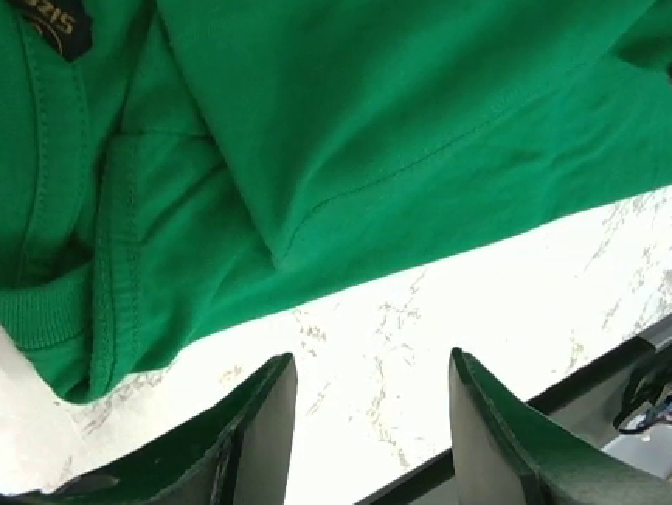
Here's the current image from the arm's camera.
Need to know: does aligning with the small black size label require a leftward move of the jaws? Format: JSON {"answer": true}
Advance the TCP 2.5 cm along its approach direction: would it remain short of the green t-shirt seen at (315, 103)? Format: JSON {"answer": true}
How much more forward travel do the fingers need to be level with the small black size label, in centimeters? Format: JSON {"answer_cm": 4.2}
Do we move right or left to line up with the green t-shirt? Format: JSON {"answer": "left"}
